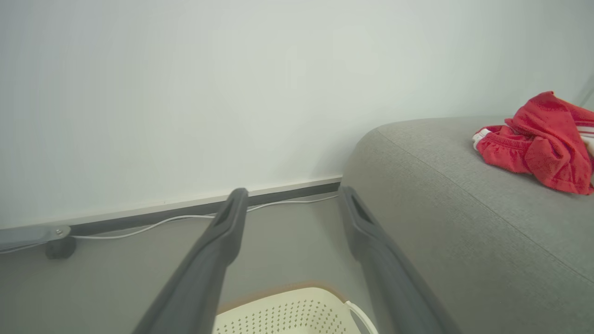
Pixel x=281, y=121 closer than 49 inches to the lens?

yes

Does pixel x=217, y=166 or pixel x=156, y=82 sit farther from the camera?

pixel x=217, y=166

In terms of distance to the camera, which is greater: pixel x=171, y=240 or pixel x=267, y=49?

pixel x=171, y=240

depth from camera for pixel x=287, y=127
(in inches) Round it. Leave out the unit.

27

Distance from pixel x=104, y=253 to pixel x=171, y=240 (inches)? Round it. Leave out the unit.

7

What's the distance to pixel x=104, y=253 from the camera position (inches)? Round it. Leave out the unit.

23

